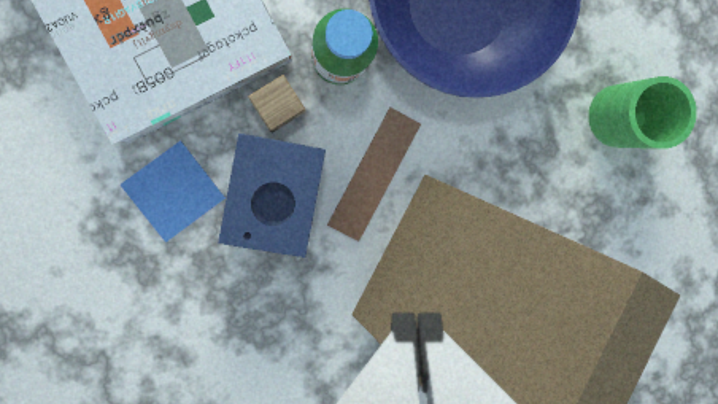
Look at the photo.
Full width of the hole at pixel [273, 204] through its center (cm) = 3
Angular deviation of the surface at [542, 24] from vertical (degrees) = 40
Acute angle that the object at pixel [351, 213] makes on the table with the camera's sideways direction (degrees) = 62
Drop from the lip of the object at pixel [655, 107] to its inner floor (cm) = 6
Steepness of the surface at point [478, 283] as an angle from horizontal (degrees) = 65
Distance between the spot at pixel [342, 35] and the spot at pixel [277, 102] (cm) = 10
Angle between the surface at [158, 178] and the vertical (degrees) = 90
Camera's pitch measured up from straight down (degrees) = 8
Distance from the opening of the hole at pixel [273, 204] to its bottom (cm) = 2
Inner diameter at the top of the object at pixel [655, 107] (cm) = 5
